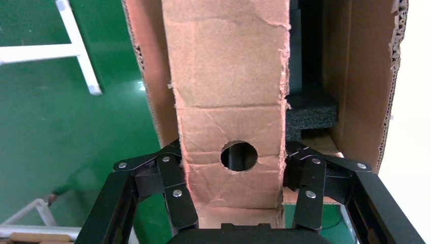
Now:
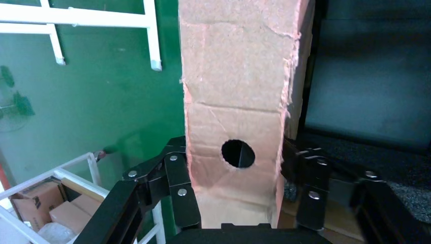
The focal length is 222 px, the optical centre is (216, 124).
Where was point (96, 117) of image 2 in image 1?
[36, 160]
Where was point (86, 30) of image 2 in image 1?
[3, 70]
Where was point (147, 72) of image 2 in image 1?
[85, 99]
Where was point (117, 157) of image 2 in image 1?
[71, 196]
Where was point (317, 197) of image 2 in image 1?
on the gripper
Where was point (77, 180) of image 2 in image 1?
[30, 229]
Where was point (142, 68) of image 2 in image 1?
[77, 96]
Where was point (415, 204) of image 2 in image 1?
[295, 121]
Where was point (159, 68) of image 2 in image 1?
[99, 92]
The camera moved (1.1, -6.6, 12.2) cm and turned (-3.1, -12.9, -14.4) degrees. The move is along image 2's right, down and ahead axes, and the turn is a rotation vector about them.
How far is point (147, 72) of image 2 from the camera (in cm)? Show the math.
Match in image 1: (85, 99)
Lens distortion: small
With the camera's turn undone = (85, 99) rotated by (3.1, 12.9, 14.4) degrees = (154, 66)
Parallax in x = 154 - 147 = 7 px, too small to triangulate
Estimated depth ≈ 131.6 cm
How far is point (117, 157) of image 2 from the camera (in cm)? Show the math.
Match in image 1: (71, 196)
Lens distortion: small
With the camera's turn undone = (71, 196) rotated by (3.1, 12.9, 14.4) degrees = (125, 148)
Parallax in y = 148 - 157 = -9 px, too small to triangulate
Estimated depth ≈ 192.2 cm
